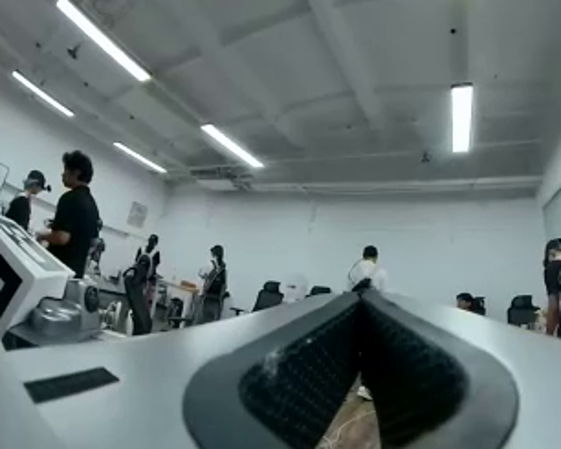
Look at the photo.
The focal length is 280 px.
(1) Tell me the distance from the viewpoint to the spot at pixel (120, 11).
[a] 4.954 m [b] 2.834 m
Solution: b
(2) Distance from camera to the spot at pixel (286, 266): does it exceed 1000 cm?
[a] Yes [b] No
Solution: b
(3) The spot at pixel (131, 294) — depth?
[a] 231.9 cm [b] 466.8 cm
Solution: a
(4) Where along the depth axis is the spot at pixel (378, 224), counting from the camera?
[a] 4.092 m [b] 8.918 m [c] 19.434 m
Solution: a
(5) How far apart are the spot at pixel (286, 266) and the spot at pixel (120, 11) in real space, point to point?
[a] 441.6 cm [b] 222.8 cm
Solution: a
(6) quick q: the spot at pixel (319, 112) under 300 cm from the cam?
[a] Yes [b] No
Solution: b
